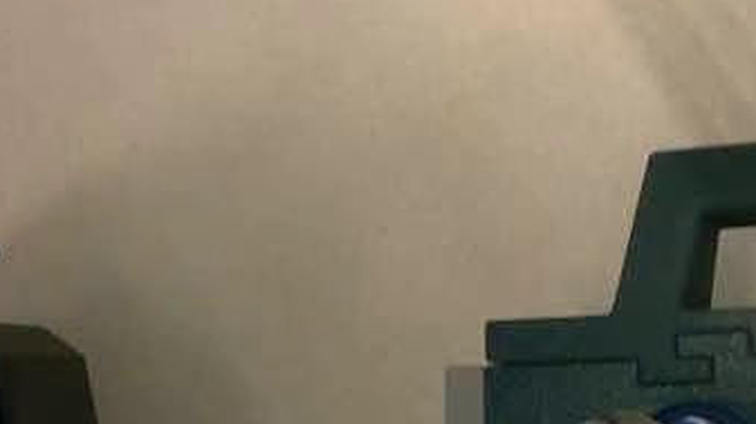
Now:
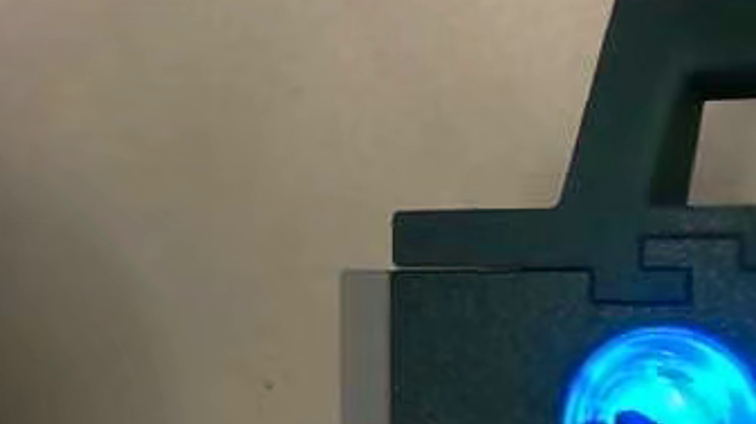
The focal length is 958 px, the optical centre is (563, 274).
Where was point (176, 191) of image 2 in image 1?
[284, 316]
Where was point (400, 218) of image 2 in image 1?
[491, 326]
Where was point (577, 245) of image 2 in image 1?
[627, 342]
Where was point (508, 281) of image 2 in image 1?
[575, 371]
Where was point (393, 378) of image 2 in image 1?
out of view
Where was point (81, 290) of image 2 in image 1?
[202, 402]
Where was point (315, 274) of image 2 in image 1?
[407, 380]
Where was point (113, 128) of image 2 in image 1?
[231, 266]
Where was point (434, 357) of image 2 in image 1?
out of view
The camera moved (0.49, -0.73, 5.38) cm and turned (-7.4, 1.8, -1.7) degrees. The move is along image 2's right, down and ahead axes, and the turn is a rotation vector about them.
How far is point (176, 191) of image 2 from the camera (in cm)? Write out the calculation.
Match in image 1: (284, 316)
Lens distortion: small
Without the rotation = (284, 316) rotated by (7.4, -1.8, 1.7) degrees = (251, 183)
Parallax in x = 251 − 176 = 75 px
Pixels from centre = 251 − 563 = -312 px
Depth = (focal length × move right − pixels from centre × move ahead) / parallax = (958 × 0.49 − (-312) × 5.38) / 75 = (469.42 − (-1678.56)) / 75 = 2147.98 / 75 = 28.6 cm
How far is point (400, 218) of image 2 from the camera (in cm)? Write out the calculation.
Match in image 1: (491, 326)
Lens distortion: small
Without the rotation = (491, 326) rotated by (7.4, -1.8, 1.7) degrees = (461, 199)
Parallax in x = 461 − 400 = 61 px
Pixels from centre = 461 − 563 = -102 px
Depth = (focal length × move right − pixels from centre × move ahead) / parallax = (958 × 0.49 − (-102) × 5.38) / 61 = (469.42 − (-548.76)) / 61 = 1018.18 / 61 = 16.7 cm
